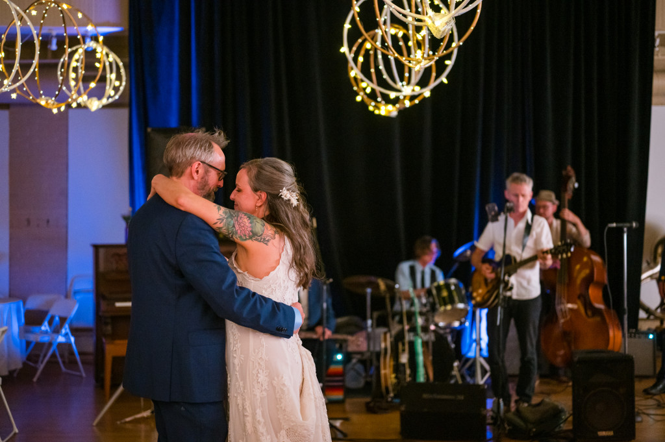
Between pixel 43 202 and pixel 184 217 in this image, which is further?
pixel 43 202

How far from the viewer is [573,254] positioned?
497cm

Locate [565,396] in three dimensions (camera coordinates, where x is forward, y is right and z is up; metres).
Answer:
(5.80, 2.18, -1.64)

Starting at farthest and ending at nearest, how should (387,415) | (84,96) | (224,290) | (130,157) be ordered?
(130,157) > (387,415) > (84,96) > (224,290)

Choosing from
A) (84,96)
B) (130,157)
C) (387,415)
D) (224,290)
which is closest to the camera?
(224,290)

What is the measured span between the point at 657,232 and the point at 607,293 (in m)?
1.14

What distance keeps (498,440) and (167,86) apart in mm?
4842

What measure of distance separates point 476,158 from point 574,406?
3.11 metres

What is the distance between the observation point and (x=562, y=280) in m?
4.91

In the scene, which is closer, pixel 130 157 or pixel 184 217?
pixel 184 217

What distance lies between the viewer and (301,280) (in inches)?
95.3

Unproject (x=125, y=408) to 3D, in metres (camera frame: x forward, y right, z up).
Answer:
(5.32, -1.78, -1.61)

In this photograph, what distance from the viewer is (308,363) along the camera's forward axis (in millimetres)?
2369

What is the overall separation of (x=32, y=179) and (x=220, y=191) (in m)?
2.73

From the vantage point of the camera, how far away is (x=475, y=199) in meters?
6.67

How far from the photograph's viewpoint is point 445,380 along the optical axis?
224 inches

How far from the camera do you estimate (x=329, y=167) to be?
6.81 metres

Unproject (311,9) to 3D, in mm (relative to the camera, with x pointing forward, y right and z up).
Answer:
(6625, -225, 2259)

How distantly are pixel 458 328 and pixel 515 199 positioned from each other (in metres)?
1.58

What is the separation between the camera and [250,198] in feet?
7.82

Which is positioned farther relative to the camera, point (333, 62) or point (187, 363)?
point (333, 62)

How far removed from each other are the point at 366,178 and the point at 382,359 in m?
2.15

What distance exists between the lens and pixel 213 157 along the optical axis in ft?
7.44
